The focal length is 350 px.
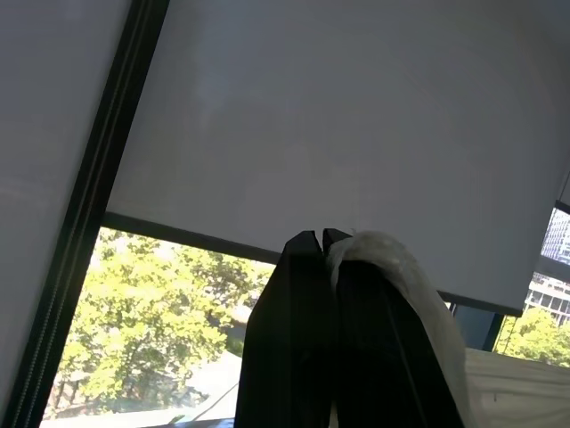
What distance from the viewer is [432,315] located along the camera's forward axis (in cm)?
8.0

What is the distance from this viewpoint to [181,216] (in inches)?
26.00

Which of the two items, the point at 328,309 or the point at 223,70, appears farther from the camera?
the point at 223,70

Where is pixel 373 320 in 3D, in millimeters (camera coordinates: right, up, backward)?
(16, -19, -64)

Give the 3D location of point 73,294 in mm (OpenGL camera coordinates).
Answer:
(-361, -134, -591)

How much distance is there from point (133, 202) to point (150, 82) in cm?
20.4

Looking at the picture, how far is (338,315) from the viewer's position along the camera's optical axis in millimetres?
67

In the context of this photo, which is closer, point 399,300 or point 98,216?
point 399,300

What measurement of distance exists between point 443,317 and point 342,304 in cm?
3.1

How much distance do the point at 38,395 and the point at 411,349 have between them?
744 mm

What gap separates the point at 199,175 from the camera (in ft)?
2.14

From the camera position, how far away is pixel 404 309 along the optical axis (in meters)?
0.07

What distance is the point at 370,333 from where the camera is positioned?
0.202ft

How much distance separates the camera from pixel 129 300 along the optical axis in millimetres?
741

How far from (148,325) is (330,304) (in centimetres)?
81.1

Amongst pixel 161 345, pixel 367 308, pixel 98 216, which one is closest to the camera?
pixel 367 308

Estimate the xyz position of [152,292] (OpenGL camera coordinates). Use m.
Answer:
(-0.289, -0.165, -0.759)

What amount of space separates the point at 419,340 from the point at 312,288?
0.02 m

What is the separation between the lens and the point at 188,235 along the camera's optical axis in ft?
2.27

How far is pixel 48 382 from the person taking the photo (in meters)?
0.61

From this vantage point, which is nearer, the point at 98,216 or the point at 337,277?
the point at 337,277

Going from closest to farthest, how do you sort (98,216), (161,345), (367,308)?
(367,308) < (98,216) < (161,345)
